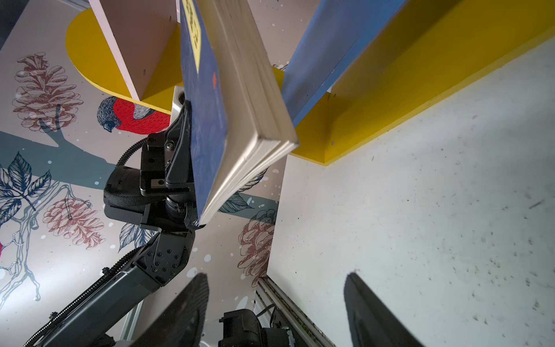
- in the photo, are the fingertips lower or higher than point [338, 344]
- Higher.
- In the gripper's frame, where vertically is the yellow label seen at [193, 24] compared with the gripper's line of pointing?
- Up by 4.4 inches.
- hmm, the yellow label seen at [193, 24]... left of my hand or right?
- Left.
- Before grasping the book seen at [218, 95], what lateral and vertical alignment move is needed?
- Left by 1.1 inches; up by 2.9 inches.
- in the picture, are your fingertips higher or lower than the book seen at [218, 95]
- Lower.
